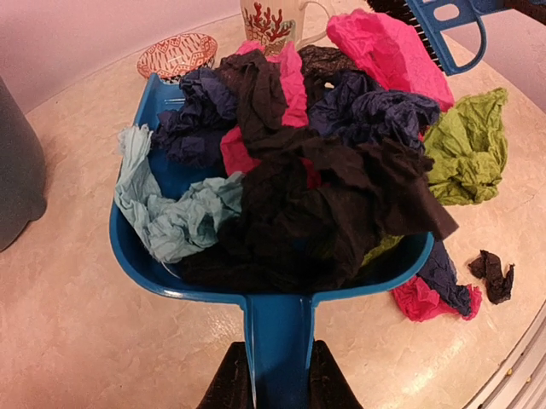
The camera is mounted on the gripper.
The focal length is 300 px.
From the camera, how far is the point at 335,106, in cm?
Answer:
10.2
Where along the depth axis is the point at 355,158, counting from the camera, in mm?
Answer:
84
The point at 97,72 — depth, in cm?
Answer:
46.1
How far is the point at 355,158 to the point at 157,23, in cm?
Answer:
59.3
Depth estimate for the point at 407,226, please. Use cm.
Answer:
7.7
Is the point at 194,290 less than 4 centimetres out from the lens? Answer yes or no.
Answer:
No
